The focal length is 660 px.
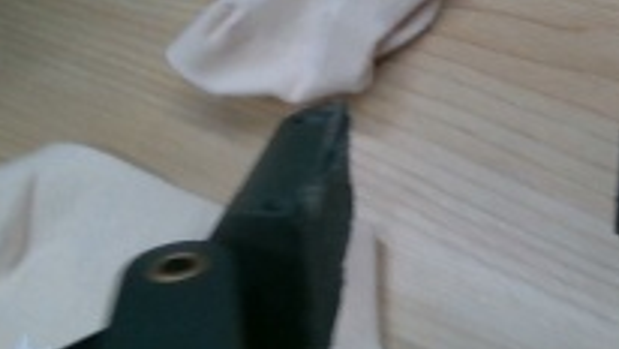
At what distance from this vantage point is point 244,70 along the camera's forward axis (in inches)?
8.73

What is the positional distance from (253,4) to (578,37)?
10.8 centimetres

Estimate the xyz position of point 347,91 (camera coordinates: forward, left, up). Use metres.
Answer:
(0.211, -0.013, 0.027)

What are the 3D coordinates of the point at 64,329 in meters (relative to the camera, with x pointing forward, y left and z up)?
(0.205, 0.067, -0.043)

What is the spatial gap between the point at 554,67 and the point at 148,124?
139 mm

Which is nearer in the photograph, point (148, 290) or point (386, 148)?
point (148, 290)

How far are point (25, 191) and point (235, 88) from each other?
74mm

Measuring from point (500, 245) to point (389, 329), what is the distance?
3.6cm

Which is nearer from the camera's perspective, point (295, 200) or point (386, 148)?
point (295, 200)

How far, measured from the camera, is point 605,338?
0.485 feet

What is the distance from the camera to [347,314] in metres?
0.170

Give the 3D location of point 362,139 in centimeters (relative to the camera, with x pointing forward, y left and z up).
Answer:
(20.3, -1.7, 1.1)

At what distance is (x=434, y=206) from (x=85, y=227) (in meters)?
0.110

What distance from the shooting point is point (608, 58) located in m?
0.184

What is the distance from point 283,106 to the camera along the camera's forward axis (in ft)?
0.727

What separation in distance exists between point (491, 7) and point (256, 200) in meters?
0.161

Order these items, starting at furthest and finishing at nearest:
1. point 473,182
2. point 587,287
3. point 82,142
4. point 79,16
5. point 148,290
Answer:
1. point 79,16
2. point 82,142
3. point 473,182
4. point 587,287
5. point 148,290

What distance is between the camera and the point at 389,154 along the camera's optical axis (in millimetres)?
196

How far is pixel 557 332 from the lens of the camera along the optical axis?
0.502 feet

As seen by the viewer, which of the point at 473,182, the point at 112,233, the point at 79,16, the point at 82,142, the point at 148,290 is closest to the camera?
the point at 148,290

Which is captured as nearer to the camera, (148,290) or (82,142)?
(148,290)

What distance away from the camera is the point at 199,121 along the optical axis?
0.759 ft

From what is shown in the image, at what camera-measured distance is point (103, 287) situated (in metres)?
0.208
